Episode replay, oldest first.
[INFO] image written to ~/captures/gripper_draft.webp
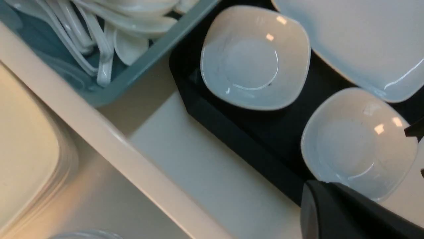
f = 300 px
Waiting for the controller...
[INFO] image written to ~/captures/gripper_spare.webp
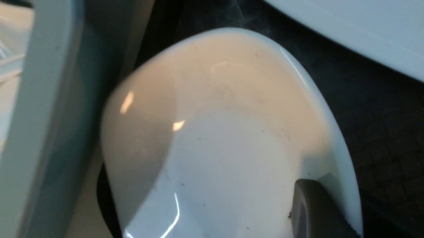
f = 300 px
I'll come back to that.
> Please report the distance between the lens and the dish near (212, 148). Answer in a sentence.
I'd say 13.9 centimeters.
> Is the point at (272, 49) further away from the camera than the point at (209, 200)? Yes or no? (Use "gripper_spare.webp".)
No.
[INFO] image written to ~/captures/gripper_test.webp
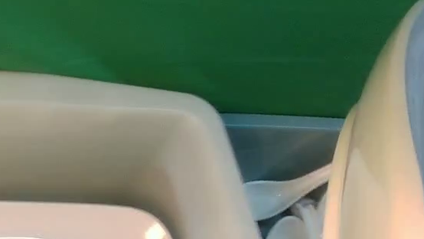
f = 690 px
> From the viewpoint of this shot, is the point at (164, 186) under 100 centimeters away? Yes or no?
Yes.
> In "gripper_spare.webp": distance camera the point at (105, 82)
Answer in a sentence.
I'd estimate 14.9 centimeters.
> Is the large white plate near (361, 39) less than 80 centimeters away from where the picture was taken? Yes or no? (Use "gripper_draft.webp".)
Yes.
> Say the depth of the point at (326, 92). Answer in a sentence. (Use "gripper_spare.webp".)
Its depth is about 13.6 centimeters.
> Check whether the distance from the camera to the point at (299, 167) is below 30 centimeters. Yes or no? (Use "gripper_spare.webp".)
Yes.
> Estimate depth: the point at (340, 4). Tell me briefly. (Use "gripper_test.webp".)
48.6 centimeters or so.
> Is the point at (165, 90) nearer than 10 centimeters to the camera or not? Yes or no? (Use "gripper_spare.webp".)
No.
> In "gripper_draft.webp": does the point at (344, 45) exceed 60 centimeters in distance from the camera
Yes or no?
No.
